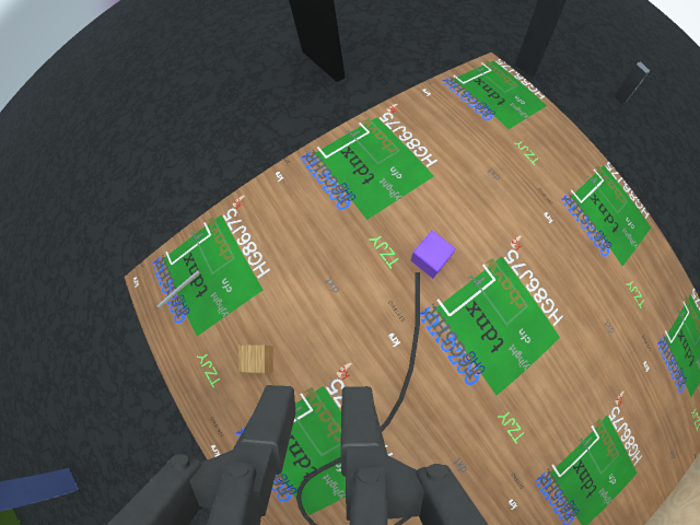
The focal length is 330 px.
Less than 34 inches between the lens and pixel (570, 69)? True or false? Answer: false
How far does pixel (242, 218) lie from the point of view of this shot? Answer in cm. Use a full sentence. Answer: The distance between the lens and pixel (242, 218) is 44.9 centimetres.
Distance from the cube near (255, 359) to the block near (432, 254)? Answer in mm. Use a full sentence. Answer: As the crow flies, the block near (432, 254) to the cube near (255, 359) is 239 millimetres.
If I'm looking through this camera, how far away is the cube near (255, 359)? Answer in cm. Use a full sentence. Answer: The camera is separated from the cube near (255, 359) by 35.9 centimetres.
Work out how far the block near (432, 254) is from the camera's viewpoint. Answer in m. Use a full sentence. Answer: The block near (432, 254) is at a depth of 0.372 metres.
